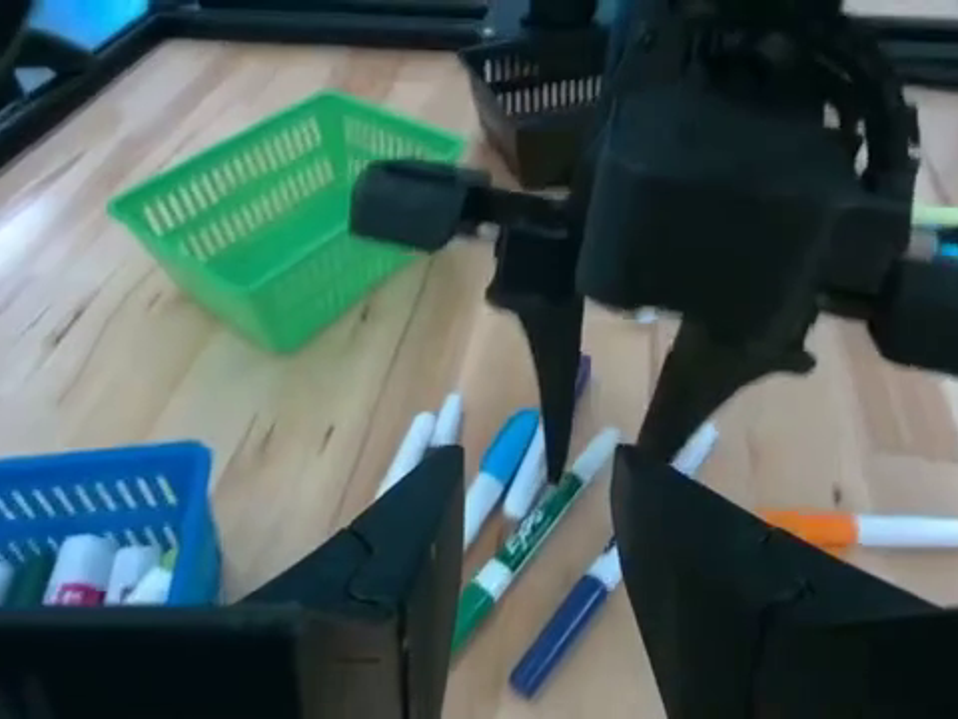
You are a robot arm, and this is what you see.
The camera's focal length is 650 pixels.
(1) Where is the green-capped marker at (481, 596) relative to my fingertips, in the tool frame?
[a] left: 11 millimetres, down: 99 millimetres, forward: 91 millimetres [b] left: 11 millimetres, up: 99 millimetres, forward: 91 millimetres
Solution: a
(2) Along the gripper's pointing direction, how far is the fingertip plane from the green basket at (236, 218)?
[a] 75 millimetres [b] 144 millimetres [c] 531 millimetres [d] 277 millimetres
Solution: d
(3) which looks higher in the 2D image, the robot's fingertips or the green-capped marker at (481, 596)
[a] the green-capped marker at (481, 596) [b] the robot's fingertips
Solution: b
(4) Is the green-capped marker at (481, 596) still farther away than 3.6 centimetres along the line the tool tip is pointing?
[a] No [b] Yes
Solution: b
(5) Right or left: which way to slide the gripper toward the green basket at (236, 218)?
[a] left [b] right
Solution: a
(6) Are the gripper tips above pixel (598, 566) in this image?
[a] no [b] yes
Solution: b
